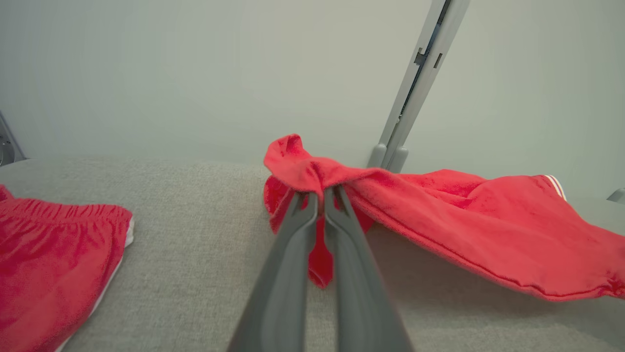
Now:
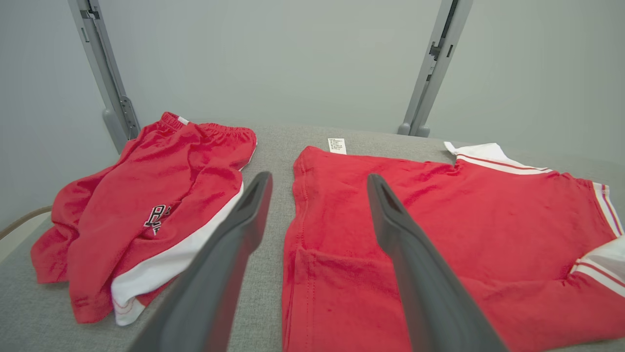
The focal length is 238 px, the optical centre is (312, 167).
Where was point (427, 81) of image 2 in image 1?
[409, 95]
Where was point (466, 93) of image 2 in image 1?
[451, 111]
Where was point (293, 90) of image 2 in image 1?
[240, 98]
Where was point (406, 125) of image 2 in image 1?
[382, 146]
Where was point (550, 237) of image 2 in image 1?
out of view
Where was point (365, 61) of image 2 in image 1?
[336, 67]
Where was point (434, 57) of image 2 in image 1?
[419, 67]
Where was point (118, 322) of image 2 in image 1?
out of view
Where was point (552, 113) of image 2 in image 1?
[535, 135]
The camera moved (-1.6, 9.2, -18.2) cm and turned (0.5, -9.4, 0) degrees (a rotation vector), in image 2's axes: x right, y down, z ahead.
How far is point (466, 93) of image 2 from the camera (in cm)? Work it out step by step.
Match in image 1: (451, 111)
Lens distortion: small
Corrected for the turn = (451, 111) rotated by (-0.5, 9.4, 0) degrees = (509, 107)
Disparity in x = 509 - 466 = 43 px
Pixels from centre = 509 - 312 = 197 px
Depth = (focal length × move right - pixels from centre × move ahead) / disparity = (238 × (-1.6) - 197 × (-18.2)) / 43 = (-380.8 - (-3585.4)) / 43 = 3204.6 / 43 = 74.5 cm
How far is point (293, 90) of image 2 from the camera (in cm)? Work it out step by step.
Match in image 1: (240, 98)
Lens distortion: small
Corrected for the turn = (240, 98) rotated by (-0.5, 9.4, 0) degrees = (281, 103)
Disparity in y = 103 - 90 = 13 px
Pixels from centre = 103 - 167 = -64 px
Depth = (focal length × move down - pixels from centre × move ahead) / disparity = (238 × 9.2 - (-64) × (-18.2)) / 13 = (2189.6 - 1164.8) / 13 = 1024.8 / 13 = 78.8 cm
